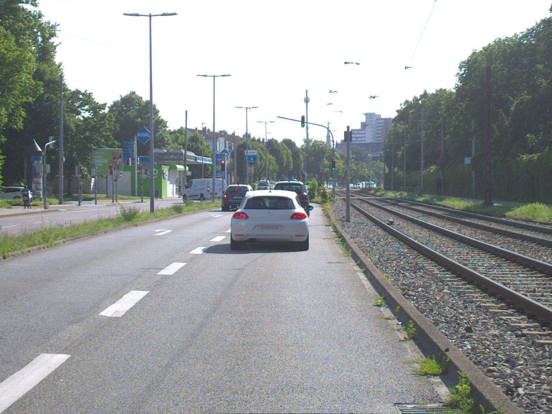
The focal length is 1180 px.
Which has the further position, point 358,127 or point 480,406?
point 358,127

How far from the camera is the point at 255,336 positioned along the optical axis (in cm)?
1181

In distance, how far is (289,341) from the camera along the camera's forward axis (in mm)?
11543

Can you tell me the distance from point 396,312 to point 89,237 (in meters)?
18.3

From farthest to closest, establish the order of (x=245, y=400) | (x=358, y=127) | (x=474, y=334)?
(x=358, y=127) → (x=474, y=334) → (x=245, y=400)

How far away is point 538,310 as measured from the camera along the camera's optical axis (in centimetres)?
1281

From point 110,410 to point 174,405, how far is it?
0.50 meters

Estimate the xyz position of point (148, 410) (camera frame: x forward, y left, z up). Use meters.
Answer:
(8.10, 0.87, -1.38)

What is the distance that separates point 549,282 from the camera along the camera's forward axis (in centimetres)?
1789

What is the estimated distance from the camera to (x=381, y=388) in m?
8.97

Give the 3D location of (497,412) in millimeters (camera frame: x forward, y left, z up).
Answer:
(7497, -1406, -1298)

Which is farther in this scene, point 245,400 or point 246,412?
point 245,400

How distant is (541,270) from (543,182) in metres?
53.5

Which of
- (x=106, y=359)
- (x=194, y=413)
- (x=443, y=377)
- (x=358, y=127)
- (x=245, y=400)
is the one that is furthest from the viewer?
(x=358, y=127)

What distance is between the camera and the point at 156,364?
10.0 metres

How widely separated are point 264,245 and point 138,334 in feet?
46.2

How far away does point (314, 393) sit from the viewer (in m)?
8.68

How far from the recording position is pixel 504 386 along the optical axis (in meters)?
8.63

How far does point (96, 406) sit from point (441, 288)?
9323mm

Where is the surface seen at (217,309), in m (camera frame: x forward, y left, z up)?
(14.30, 0.70, -1.23)

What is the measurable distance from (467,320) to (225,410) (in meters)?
5.23

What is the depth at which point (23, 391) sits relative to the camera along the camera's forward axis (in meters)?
8.65

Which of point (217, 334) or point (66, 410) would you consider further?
point (217, 334)
